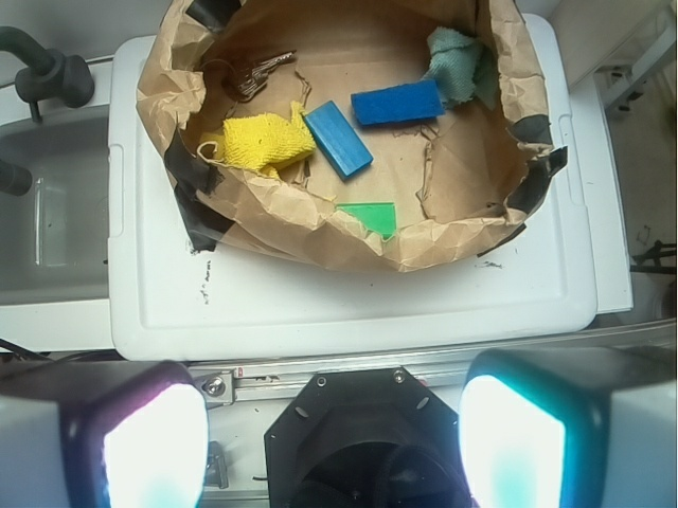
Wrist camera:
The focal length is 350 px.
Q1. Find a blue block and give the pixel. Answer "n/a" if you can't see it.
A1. [338, 138]

